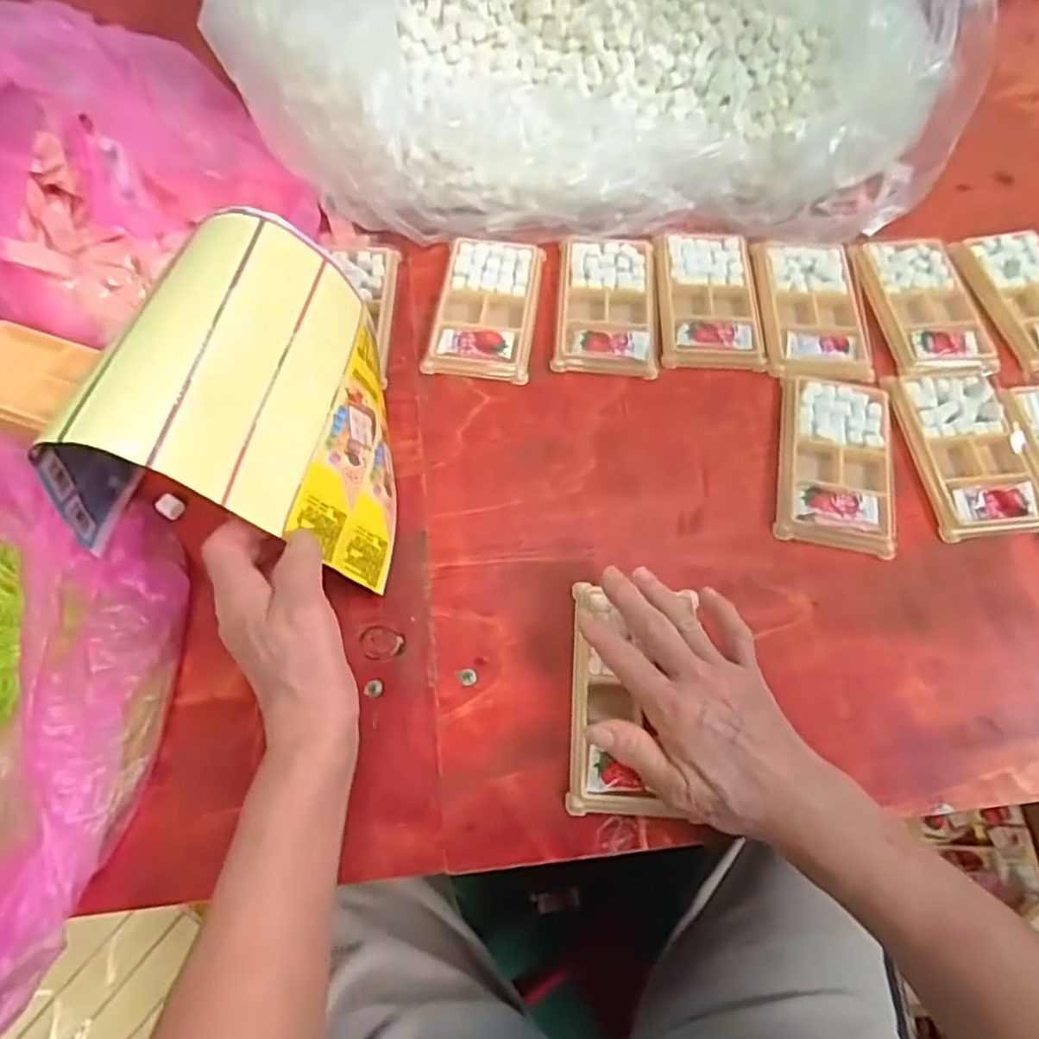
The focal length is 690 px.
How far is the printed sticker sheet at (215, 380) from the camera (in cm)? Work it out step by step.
Edge pixels: (37, 438), (388, 576)
Actual size ≈ 22.4 cm
Size in the image = sqrt((388 - 37)^2 + (576 - 438)^2) = 377 px
Depth = focal length * actual size / size in the image = 690 * 22.4 / 377 = 41.0 cm
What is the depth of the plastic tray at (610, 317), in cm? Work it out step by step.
Edge pixels: (604, 239), (604, 374)
Actual size ≈ 10.7 cm
Size in the image = 374 - 239 = 135 px
Depth = focal length * actual size / size in the image = 690 * 10.7 / 135 = 54.7 cm
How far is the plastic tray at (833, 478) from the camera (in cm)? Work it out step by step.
Edge pixels: (833, 381), (833, 548)
Actual size ≈ 11.9 cm
Size in the image = 548 - 381 = 167 px
Depth = focal length * actual size / size in the image = 690 * 11.9 / 167 = 49.2 cm
